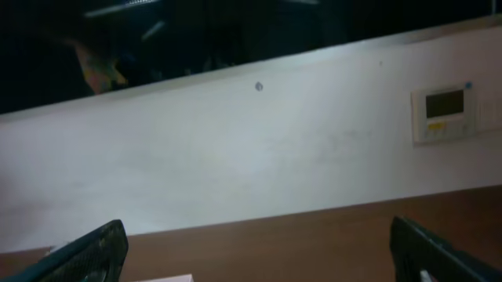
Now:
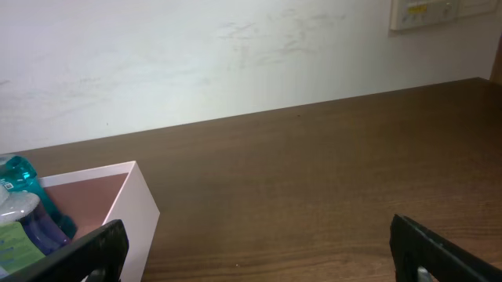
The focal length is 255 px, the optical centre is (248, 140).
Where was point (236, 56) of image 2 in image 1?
[275, 164]
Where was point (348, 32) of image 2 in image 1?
[375, 144]
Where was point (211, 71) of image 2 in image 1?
[252, 176]
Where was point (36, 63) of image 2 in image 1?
[108, 168]
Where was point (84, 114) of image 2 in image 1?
[137, 211]
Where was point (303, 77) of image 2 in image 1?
[336, 183]
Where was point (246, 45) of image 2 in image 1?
[284, 155]
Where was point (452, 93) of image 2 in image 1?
[490, 202]
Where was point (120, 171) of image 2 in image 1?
out of view
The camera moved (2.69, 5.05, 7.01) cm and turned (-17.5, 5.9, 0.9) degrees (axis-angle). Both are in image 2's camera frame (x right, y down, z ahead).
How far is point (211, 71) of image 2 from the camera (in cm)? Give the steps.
Match in image 1: (252, 176)
Lens distortion: small
With the camera's turn undone = (252, 176) rotated by (17.5, -5.9, -0.9) degrees = (225, 98)
Shift in y = 98 - 71 = 27 px
Pixels from centre = 98 - 140 = -42 px
Depth = (focal length * move down - pixels from centre * move ahead) / shift = (255 * 5.05 - (-42) * 7.01) / 27 = (1287.75 - (-294.42)) / 27 = 1582.17 / 27 = 58.6 cm
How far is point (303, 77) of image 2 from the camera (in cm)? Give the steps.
Match in image 1: (336, 183)
Lens distortion: small
With the camera's turn undone = (336, 183) rotated by (17.5, -5.9, -0.9) degrees = (307, 103)
Shift in y = 103 - 77 = 26 px
Pixels from centre = 103 - 140 = -37 px
Depth = (focal length * move down - pixels from centre * move ahead) / shift = (255 * 5.05 - (-37) * 7.01) / 26 = (1287.75 - (-259.37)) / 26 = 1547.12 / 26 = 59.5 cm
